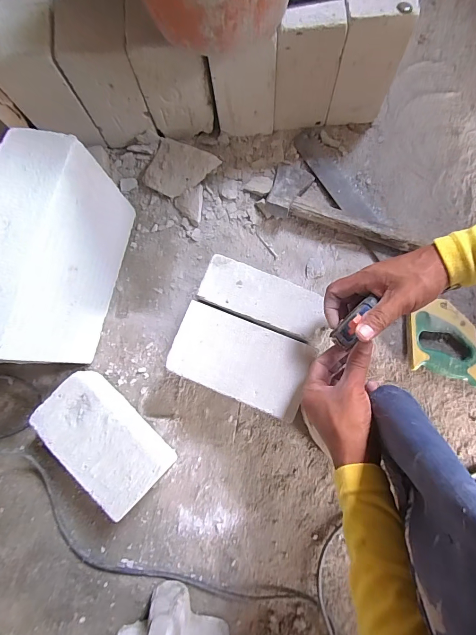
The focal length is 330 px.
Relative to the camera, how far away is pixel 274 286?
48.1 cm

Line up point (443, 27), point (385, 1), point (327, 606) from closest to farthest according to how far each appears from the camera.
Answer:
point (385, 1) → point (327, 606) → point (443, 27)

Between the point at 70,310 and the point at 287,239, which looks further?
the point at 287,239

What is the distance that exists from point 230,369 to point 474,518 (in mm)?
338

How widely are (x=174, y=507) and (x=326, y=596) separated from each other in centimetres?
26.6

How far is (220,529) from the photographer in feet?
1.721

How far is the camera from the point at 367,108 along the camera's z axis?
22.81 inches

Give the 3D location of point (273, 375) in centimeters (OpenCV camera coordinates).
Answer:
(5.2, 8.0, 46.6)

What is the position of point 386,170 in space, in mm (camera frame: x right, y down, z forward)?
(285, -280, 609)

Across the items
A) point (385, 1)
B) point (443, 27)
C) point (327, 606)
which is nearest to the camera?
point (385, 1)

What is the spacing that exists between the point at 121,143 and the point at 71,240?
0.277 metres

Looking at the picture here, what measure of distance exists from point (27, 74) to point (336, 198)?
515 mm

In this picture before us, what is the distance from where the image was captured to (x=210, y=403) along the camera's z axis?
1.858 ft

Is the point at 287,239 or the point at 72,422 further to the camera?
the point at 287,239

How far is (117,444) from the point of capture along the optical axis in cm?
49.0

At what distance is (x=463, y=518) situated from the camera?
0.165 m

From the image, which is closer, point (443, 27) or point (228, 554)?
point (228, 554)

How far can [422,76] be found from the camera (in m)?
0.642

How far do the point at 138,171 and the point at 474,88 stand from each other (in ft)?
2.281

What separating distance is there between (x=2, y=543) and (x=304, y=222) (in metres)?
0.716

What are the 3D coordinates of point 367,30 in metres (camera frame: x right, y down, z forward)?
(0.185, -0.407, 0.449)

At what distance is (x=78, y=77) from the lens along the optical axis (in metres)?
0.498

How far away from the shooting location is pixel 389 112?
623 millimetres
